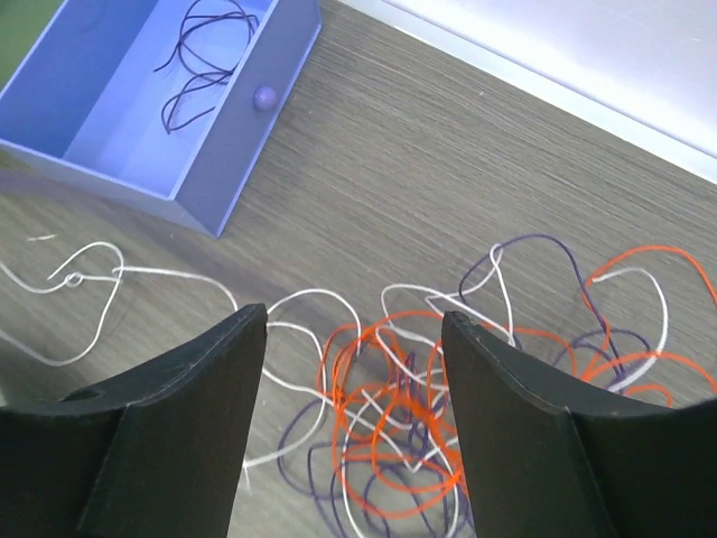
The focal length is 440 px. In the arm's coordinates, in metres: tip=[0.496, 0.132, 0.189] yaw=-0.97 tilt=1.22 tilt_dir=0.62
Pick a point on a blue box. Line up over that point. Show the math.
Blue box: at (81, 105)
Going straight down, the gripper lands at: (369, 375)
Error right in the picture ≈ -0.249 m
Error up in the picture ≈ 0.224 m
Picture right, in the arm's axes = (cos(yaw), sin(yaw)) = (cos(-0.97), sin(-0.97)) = (0.565, -0.825)
Picture up, in the arm's axes = (-sin(yaw), cos(yaw)) = (0.825, 0.565)
Move = error right × picture right + error up × picture up = -0.249 × (0.565, -0.825) + 0.224 × (0.825, 0.565) = (0.044, 0.332) m
Target = tip + move = (0.496, 0.132) + (0.044, 0.332) = (0.540, 0.464) m
Length of the move = √(0.044² + 0.332²) = 0.335 m
Lined up before the move (within 0.02 m)? 0.335 ≥ 0.02, so no
